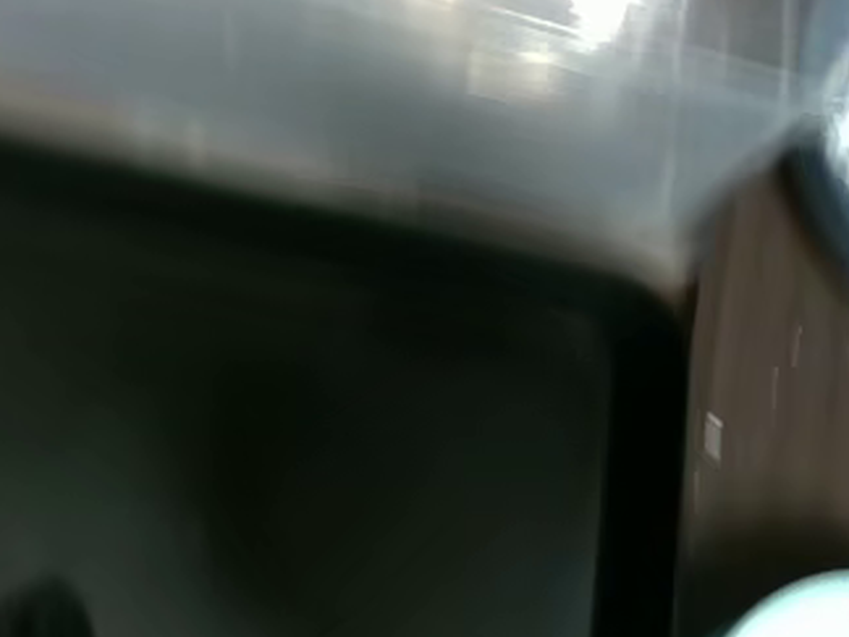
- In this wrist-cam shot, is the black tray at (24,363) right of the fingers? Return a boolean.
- False
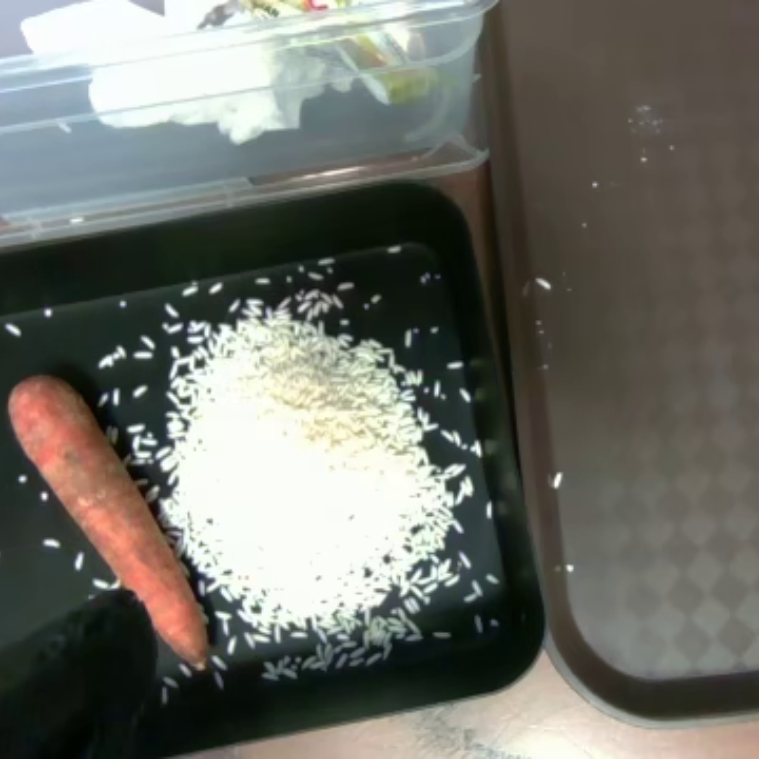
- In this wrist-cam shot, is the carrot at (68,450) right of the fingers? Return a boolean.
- False
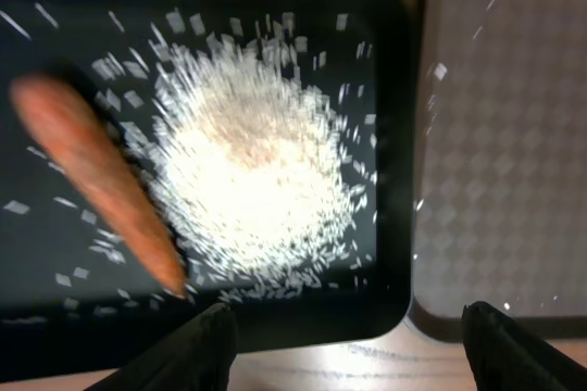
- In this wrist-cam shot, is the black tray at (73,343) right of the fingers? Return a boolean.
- False
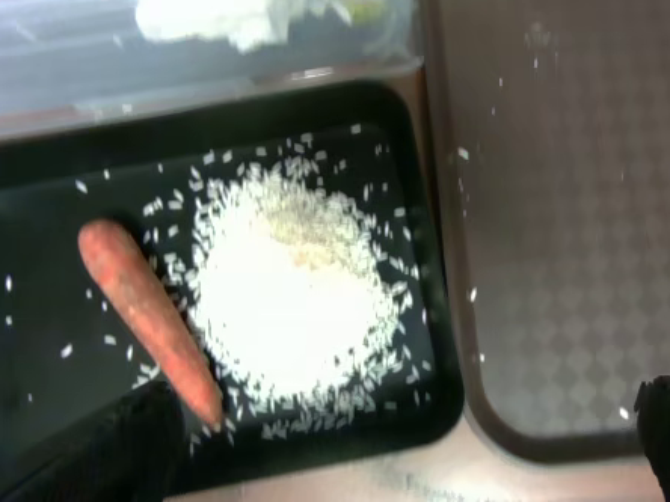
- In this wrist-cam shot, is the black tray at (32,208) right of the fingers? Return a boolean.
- False
